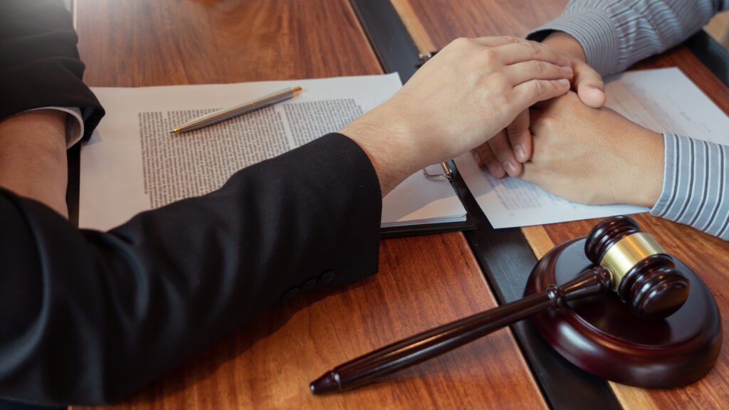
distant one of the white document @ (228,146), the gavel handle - The white document.
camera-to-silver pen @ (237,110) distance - 72 cm.
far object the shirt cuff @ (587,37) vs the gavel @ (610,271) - The shirt cuff.
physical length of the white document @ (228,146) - 29 cm.
